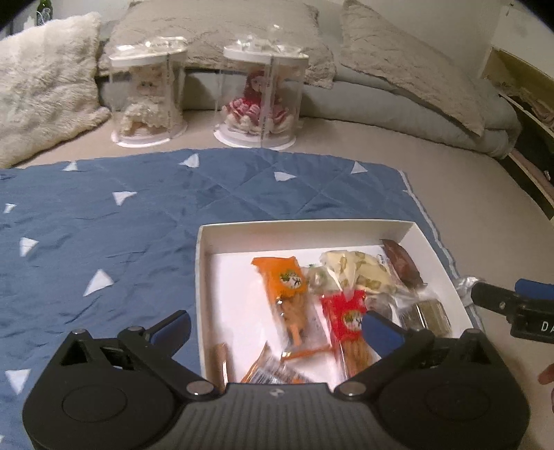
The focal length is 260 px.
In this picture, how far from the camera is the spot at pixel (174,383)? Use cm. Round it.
approx. 6 centimeters
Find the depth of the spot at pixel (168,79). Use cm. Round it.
approx. 43 centimeters
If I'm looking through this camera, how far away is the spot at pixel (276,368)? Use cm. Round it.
approx. 22 centimeters
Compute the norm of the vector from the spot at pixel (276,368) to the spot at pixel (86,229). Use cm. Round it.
approx. 33 centimeters
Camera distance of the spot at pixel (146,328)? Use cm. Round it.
approx. 25 centimeters
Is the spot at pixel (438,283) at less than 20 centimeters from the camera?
nope
